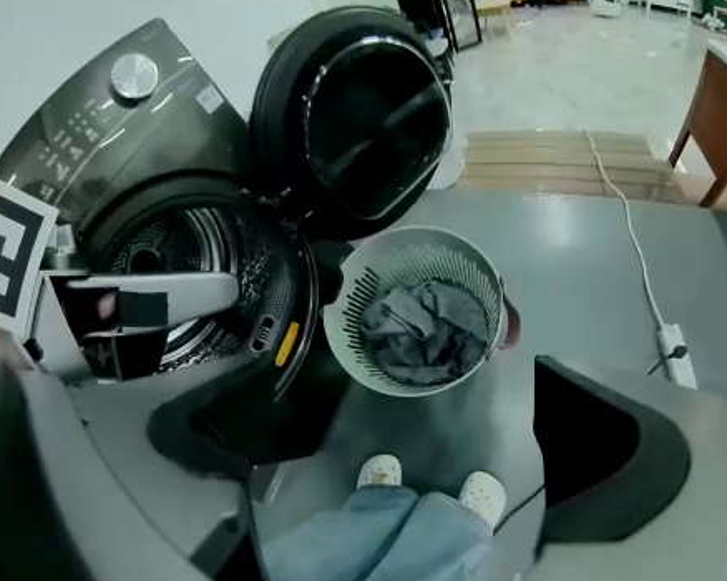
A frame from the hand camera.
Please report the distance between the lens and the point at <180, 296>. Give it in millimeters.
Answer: About 138mm
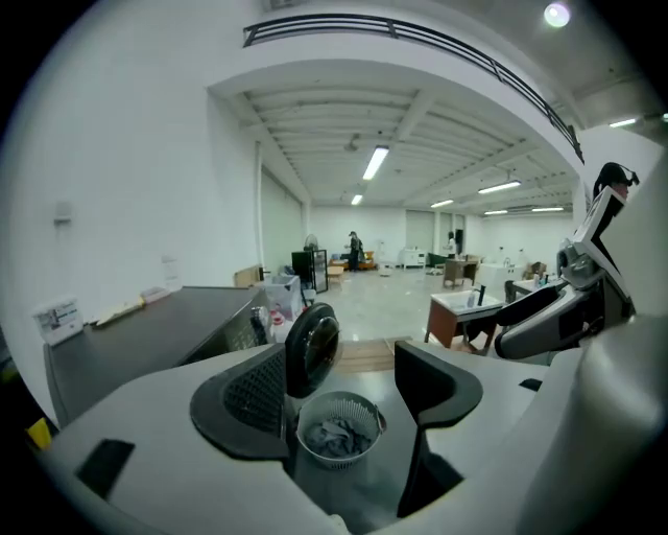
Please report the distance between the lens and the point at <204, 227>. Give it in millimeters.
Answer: About 1043mm
